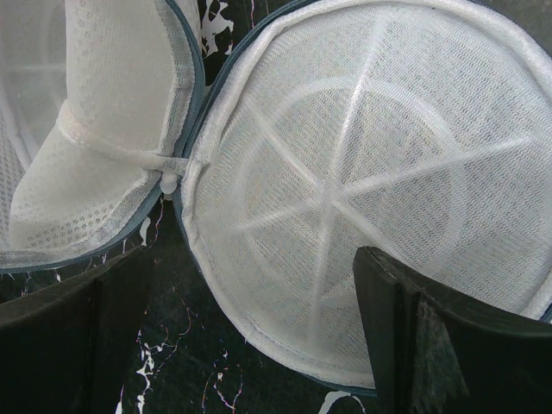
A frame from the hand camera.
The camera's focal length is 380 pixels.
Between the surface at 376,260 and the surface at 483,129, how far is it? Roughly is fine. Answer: 6 centimeters
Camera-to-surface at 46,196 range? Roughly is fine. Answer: 16 centimeters
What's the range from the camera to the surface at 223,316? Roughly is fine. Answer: 19 centimeters
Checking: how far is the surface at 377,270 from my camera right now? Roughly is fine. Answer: 12 centimeters
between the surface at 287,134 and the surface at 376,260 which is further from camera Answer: the surface at 287,134
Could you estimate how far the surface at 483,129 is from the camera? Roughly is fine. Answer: 13 centimeters
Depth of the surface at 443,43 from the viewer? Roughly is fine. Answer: 13 centimeters
